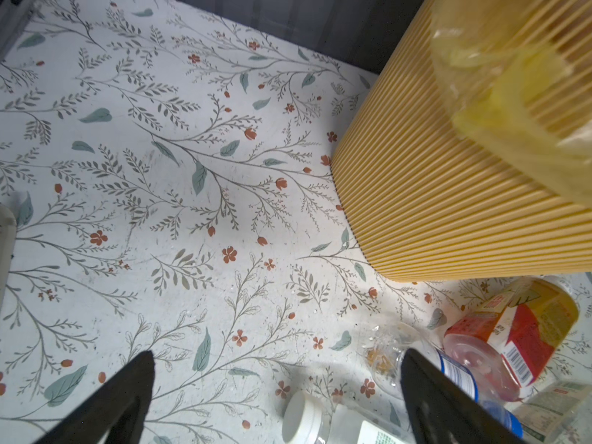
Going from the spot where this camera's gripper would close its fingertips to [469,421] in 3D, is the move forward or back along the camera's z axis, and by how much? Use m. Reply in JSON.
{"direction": "back", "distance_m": 0.027}

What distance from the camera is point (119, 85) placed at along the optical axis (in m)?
0.283

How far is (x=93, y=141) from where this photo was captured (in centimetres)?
25.5

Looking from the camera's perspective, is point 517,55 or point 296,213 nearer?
point 517,55

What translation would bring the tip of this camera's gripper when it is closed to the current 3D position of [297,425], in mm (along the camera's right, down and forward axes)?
(9, 105, 110)

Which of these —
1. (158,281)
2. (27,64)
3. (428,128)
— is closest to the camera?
(428,128)

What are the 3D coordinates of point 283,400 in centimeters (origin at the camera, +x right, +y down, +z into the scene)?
(-1.3, 16.1, 24.0)

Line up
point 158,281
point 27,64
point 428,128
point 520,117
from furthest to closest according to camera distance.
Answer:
point 27,64, point 158,281, point 428,128, point 520,117

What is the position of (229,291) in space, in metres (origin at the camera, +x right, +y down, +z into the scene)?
(-0.070, 0.067, 0.255)

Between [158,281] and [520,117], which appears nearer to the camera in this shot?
[520,117]

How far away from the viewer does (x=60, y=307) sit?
8.06 inches

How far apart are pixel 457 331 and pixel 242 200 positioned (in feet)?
0.911

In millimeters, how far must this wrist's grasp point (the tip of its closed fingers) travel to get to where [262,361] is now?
172

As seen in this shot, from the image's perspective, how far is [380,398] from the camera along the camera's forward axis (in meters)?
0.270

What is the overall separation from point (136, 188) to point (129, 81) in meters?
0.136

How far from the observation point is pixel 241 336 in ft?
0.805

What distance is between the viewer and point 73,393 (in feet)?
0.627

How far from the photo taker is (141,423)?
8.1 centimetres

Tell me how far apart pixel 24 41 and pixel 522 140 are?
0.468 metres

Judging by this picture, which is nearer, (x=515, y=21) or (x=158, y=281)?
(x=515, y=21)

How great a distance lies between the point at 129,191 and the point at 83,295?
102 mm

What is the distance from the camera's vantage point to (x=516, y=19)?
0.128 m

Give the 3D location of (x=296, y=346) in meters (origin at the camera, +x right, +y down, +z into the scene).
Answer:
(-0.001, 0.121, 0.259)

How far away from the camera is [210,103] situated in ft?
1.034

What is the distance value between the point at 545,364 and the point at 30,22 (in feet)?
2.180

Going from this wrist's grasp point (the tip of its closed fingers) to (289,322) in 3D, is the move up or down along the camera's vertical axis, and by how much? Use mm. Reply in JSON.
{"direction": "down", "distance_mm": 49}

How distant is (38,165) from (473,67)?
36.6 cm
